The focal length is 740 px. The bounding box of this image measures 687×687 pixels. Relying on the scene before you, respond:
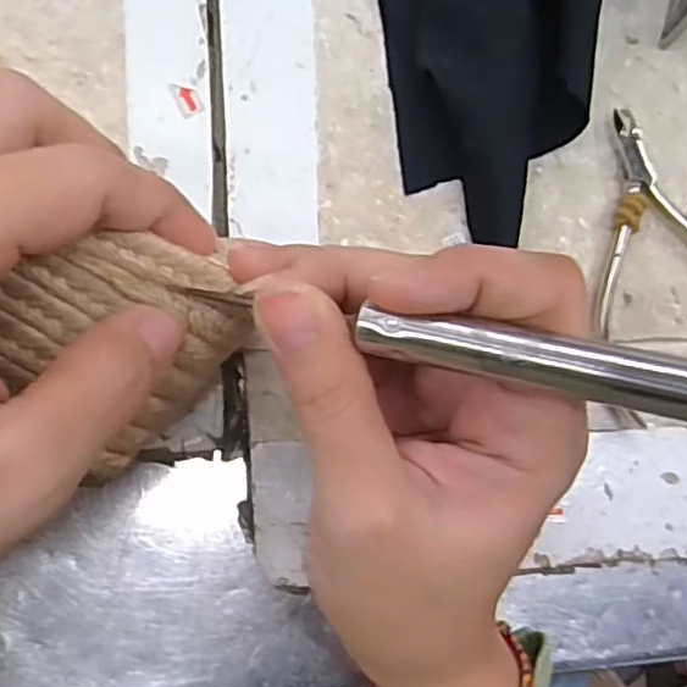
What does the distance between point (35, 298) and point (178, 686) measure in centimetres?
13.2

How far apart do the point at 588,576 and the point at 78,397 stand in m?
0.182

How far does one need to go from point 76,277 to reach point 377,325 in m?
0.074

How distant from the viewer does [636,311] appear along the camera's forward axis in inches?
9.60

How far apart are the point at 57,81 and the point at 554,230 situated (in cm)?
16.0

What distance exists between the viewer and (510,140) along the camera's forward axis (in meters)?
0.231

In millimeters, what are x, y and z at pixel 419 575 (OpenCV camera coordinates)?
(17, 52, 161)

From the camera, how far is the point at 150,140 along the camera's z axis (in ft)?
0.791

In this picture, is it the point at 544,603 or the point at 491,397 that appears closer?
the point at 491,397

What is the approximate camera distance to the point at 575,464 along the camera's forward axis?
17.0 centimetres

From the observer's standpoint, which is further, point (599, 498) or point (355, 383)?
point (599, 498)

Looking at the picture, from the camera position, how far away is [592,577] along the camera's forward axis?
0.808ft

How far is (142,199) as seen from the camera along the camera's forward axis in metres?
0.173

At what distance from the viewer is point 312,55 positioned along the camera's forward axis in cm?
24.8

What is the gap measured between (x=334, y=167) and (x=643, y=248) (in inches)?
4.17

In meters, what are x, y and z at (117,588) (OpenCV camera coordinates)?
(-0.072, 0.079, 0.235)

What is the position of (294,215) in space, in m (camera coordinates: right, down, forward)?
(-0.015, -0.039, 0.241)

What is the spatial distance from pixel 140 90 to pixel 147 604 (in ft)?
0.526

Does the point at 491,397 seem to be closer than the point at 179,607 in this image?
Yes

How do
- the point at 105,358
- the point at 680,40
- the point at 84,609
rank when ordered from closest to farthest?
the point at 105,358 → the point at 84,609 → the point at 680,40

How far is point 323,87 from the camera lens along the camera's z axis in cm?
24.6

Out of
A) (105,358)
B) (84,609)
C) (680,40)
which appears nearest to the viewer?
(105,358)

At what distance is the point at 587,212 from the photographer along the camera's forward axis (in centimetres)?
24.8
